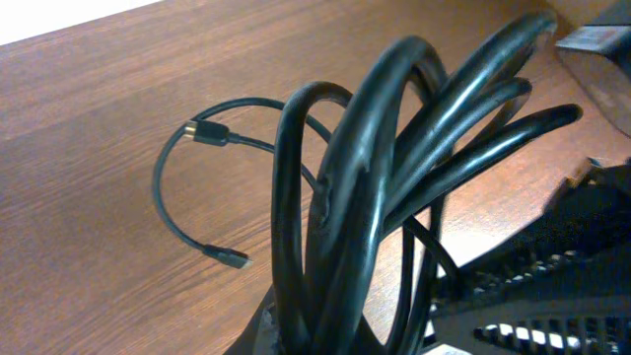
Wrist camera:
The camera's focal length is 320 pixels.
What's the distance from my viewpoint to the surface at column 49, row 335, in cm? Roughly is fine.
32
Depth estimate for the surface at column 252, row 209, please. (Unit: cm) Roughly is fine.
40
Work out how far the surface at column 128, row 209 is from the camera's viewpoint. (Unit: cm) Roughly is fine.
37
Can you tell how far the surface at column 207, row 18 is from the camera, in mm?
500
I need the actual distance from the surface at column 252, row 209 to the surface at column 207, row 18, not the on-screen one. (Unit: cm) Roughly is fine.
32
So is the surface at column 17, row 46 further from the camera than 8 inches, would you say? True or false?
True.
